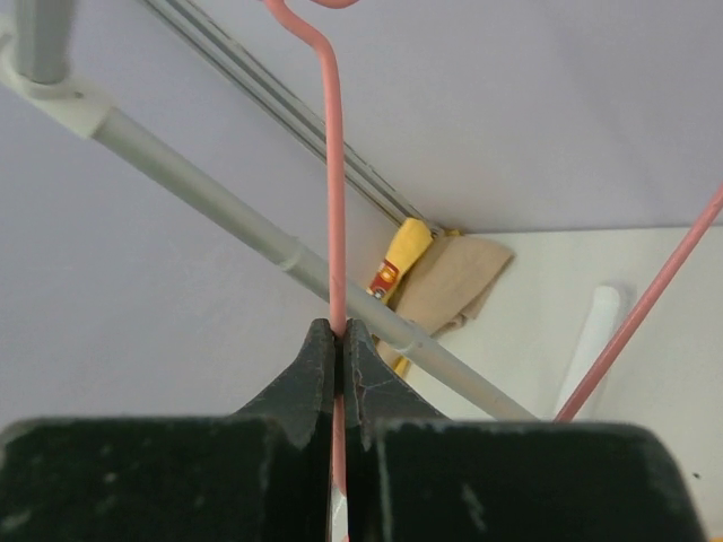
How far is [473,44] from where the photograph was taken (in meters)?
0.46

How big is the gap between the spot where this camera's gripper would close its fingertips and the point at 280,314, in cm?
56.1

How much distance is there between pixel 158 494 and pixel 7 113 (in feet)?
2.01

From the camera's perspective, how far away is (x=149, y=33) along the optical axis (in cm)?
57.3

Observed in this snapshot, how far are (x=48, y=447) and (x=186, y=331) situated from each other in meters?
0.62

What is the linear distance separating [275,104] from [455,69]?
26.8 cm

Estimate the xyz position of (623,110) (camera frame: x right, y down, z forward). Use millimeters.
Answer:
(237, -146, 449)

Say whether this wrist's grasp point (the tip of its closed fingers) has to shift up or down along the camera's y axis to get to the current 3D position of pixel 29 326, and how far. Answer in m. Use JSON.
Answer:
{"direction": "down", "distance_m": 0.043}

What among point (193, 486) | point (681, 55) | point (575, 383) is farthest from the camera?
point (575, 383)

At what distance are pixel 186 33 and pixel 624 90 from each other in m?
0.48

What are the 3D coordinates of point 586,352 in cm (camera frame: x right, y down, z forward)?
(23.7, 8.6, 51.9)

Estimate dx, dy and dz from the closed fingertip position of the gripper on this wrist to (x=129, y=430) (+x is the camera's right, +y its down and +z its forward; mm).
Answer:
(-10, -6, -116)

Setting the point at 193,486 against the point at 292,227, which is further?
the point at 292,227

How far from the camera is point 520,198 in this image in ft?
2.10

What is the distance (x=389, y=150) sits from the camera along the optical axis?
68.6 centimetres

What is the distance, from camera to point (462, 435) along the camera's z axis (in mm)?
34

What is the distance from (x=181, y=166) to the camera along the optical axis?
25.9 cm

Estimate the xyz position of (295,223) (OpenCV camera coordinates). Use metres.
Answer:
(-0.096, -0.069, 0.705)

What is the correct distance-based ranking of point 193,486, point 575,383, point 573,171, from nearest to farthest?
point 193,486 → point 575,383 → point 573,171

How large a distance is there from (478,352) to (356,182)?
0.31m

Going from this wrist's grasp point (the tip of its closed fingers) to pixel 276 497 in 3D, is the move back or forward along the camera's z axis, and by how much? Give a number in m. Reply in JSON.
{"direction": "back", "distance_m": 0.112}

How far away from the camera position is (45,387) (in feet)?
1.72

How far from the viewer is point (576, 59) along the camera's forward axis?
16.70 inches

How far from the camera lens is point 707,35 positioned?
0.36 metres

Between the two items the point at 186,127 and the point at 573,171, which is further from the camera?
the point at 186,127

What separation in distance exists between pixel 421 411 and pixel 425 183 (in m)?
0.66

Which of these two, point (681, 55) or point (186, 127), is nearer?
point (681, 55)
